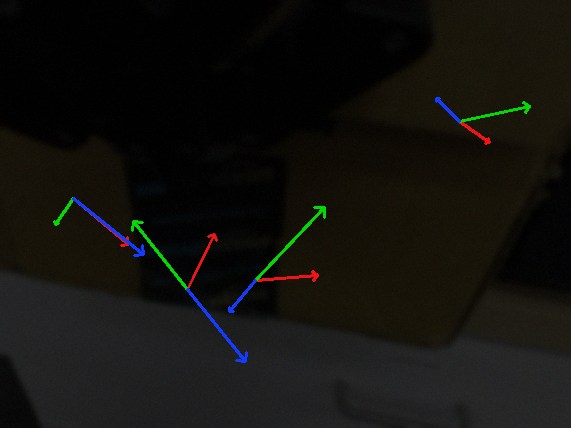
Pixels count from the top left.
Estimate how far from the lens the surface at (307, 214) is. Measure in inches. About 7.0 inches from the camera.
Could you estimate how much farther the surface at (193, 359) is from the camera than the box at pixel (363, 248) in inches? Around 8.3 inches, I think.
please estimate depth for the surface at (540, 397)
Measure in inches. I'd estimate 14.2 inches.
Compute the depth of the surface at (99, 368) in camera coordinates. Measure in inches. It's 16.9 inches away.
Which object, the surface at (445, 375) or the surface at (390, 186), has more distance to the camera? The surface at (445, 375), it's more distant.
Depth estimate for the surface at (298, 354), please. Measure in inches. Looks like 14.5 inches.
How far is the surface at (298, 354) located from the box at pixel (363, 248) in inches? The distance is about 8.4 inches.
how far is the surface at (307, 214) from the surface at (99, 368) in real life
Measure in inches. Close to 14.0 inches.
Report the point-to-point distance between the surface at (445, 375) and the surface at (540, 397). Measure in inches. I'd say 3.0 inches.
